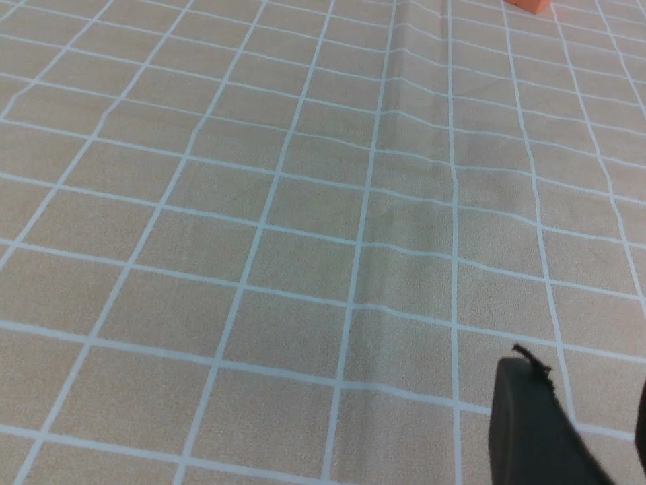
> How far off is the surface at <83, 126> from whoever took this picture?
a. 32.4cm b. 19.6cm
a. 32.4cm
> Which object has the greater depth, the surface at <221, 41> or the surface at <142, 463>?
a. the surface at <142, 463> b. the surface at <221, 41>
b. the surface at <221, 41>
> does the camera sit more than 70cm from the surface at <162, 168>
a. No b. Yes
a. No
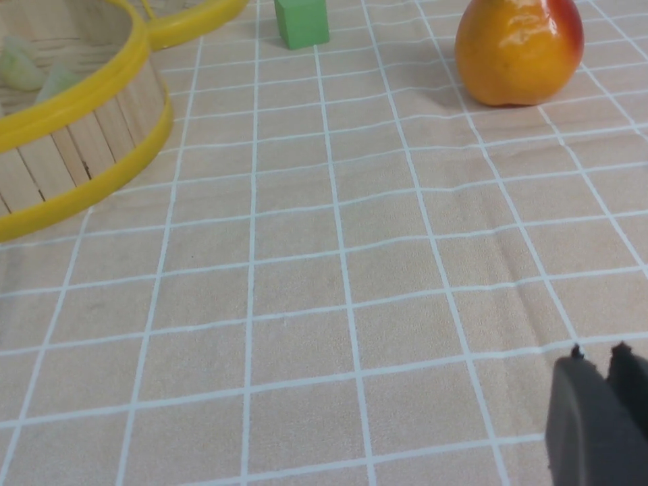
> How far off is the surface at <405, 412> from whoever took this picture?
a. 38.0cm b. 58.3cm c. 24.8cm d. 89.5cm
c. 24.8cm
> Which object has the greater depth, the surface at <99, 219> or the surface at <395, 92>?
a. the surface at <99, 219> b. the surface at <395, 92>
b. the surface at <395, 92>
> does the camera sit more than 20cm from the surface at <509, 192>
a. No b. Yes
b. Yes
